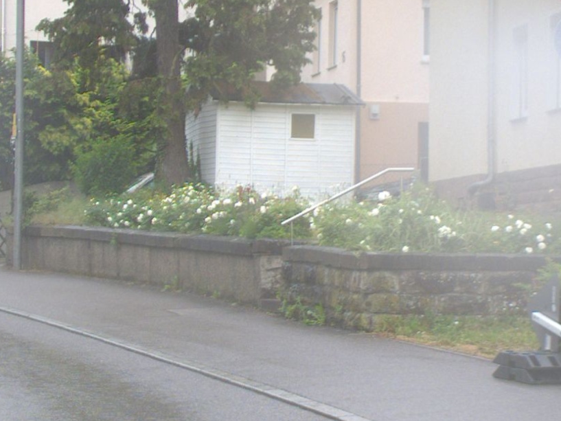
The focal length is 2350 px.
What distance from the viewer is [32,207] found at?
42.0m

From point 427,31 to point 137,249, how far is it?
14806 millimetres

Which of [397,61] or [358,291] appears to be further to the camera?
[397,61]

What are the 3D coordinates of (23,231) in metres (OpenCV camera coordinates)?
(-5.62, 0.46, 51.49)

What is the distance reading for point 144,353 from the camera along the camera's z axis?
2343 cm

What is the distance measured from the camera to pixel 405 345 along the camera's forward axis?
23631mm

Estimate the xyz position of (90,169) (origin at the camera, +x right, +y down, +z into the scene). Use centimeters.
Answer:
(-415, -87, 5144)

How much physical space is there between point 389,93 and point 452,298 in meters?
24.8

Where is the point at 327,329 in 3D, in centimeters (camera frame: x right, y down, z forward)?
(52, 130, 2579)

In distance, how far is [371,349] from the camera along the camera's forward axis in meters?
23.3

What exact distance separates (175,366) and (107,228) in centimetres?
1756

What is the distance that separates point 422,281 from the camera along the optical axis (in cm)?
2415

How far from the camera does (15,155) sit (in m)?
50.6

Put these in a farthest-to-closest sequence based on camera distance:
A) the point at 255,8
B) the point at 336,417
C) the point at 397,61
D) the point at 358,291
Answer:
the point at 397,61
the point at 255,8
the point at 358,291
the point at 336,417

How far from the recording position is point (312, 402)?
695 inches

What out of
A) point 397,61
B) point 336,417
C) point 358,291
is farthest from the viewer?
point 397,61

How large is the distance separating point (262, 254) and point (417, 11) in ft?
67.6

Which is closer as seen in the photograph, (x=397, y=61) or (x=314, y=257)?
(x=314, y=257)

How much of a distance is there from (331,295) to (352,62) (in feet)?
81.3

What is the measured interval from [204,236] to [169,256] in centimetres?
100

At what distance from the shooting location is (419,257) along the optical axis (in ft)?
80.4

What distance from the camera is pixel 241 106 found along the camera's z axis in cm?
3980
